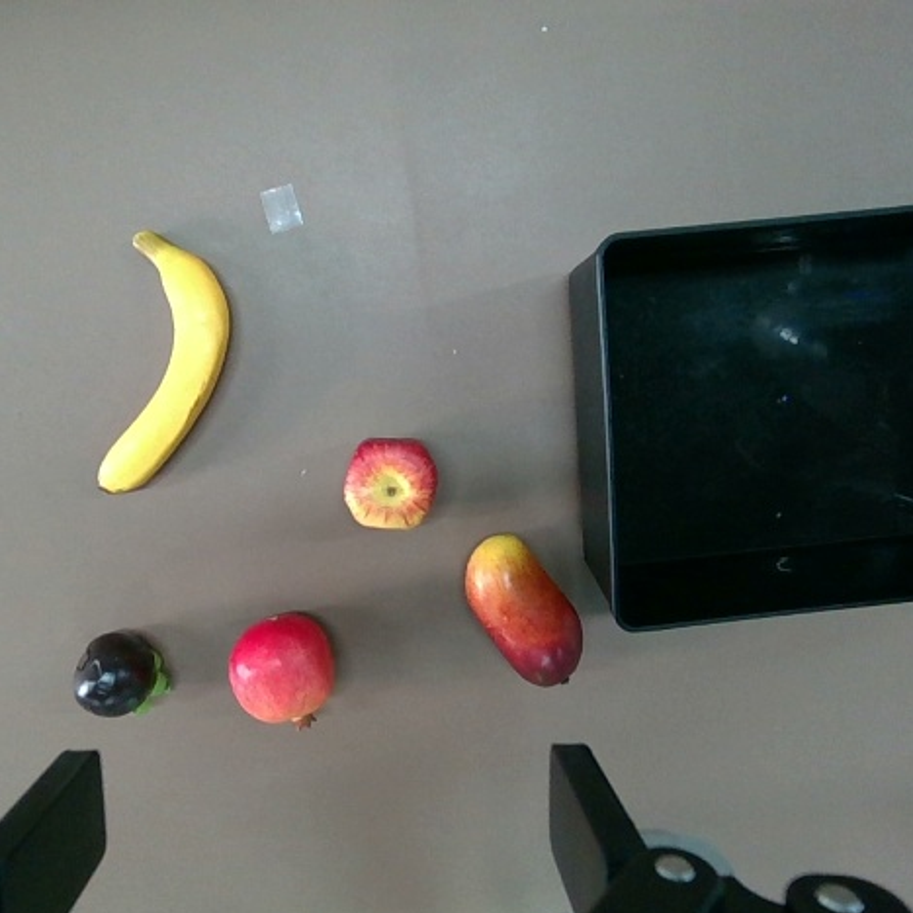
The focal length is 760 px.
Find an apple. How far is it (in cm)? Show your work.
Position in the image: (391, 483)
Opposite edges: (345, 484), (436, 484)
Size in the image = 436 - 345 = 91 px
Actual size: about 6.3 cm
Distance = focal length * actual size / size in the image = 760 * 6.3 / 91 = 52.6 cm
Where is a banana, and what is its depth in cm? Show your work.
Position in the image: (173, 368)
Opposite edges: (153, 478), (187, 253)
Size in the image = sqrt((187 - 153)^2 + (478 - 253)^2) = 228 px
Actual size: about 16.2 cm
Distance = focal length * actual size / size in the image = 760 * 16.2 / 228 = 54.0 cm
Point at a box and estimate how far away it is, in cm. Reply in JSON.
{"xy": [599, 450], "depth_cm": 48.7}
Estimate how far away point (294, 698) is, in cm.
54.2
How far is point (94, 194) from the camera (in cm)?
54.1
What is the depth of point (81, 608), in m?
0.604
